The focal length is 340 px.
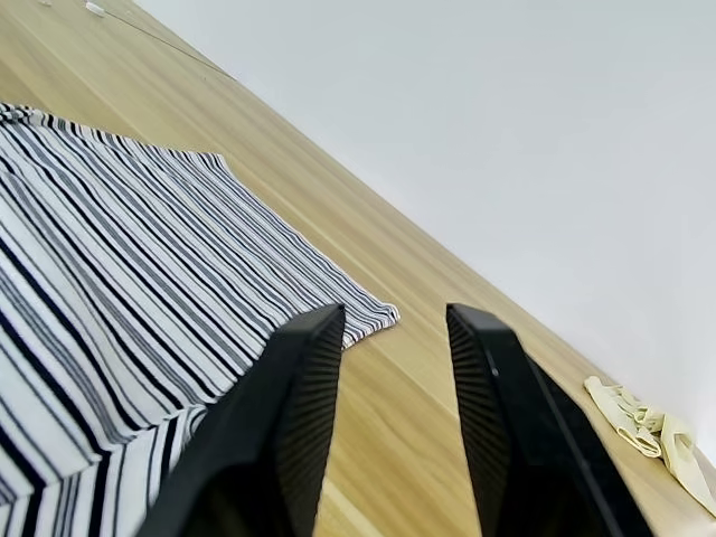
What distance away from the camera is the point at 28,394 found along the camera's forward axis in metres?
0.122

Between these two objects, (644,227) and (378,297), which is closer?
(378,297)

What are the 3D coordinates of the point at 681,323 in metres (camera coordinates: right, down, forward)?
(0.560, 0.064, 0.594)

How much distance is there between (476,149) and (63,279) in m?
0.631

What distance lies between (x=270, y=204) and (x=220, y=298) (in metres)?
0.199

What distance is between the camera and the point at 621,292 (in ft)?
2.029

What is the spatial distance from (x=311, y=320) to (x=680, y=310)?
76.4 cm

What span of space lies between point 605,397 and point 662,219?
1.043 ft

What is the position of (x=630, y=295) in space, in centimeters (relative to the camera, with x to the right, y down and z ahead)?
(48.2, 1.5, 61.5)

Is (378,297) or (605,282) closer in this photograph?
(378,297)

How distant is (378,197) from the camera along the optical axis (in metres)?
0.683

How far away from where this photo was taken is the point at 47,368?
0.132 m

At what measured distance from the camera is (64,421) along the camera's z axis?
12.4 cm

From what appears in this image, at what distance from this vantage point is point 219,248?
0.291 metres

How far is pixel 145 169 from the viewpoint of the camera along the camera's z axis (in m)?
0.316

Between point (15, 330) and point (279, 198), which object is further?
point (279, 198)

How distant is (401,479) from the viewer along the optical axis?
8.36 inches
